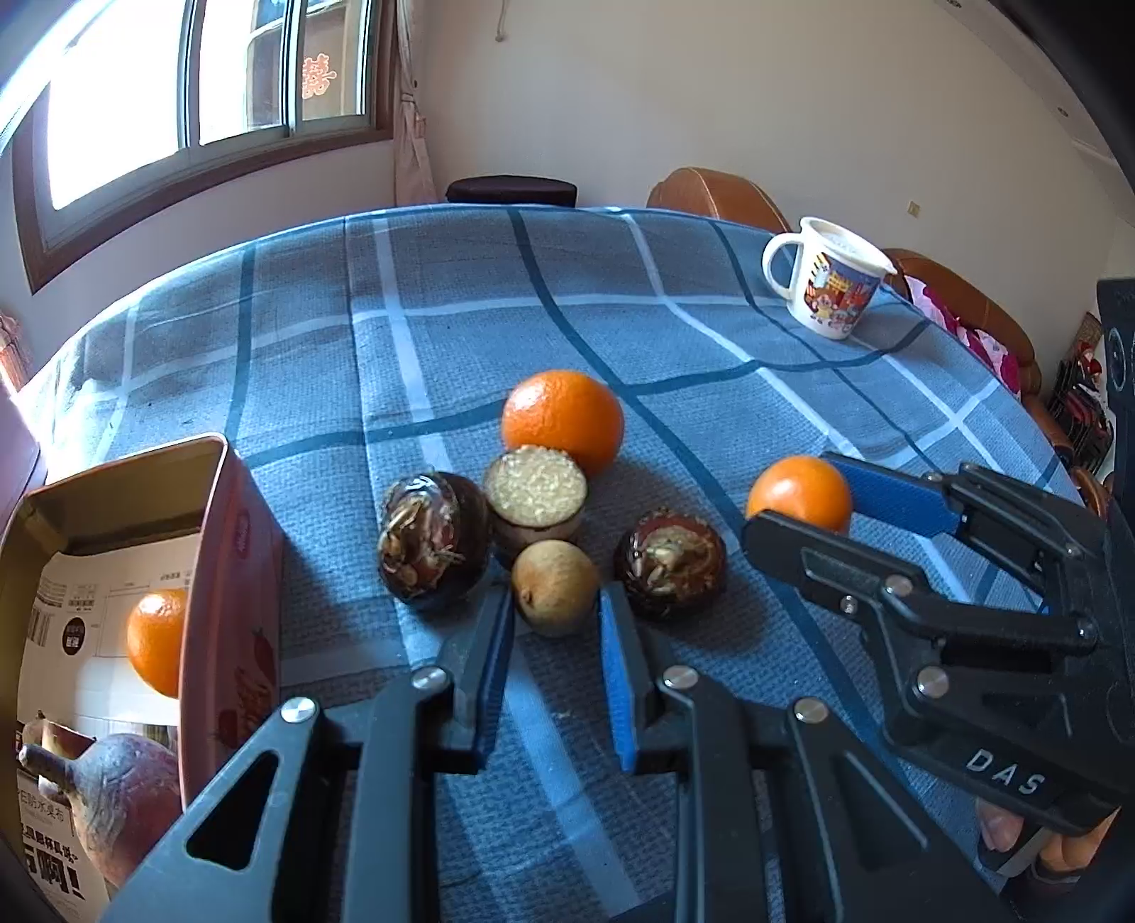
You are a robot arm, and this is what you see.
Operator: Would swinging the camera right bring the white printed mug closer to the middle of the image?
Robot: yes
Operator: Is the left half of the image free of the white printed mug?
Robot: yes
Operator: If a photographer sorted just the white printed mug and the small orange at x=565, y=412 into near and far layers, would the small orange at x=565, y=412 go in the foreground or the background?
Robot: the foreground
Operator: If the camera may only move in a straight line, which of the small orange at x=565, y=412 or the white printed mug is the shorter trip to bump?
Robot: the small orange
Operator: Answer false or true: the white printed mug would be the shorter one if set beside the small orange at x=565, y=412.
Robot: false
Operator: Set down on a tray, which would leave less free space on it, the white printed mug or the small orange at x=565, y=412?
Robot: the white printed mug
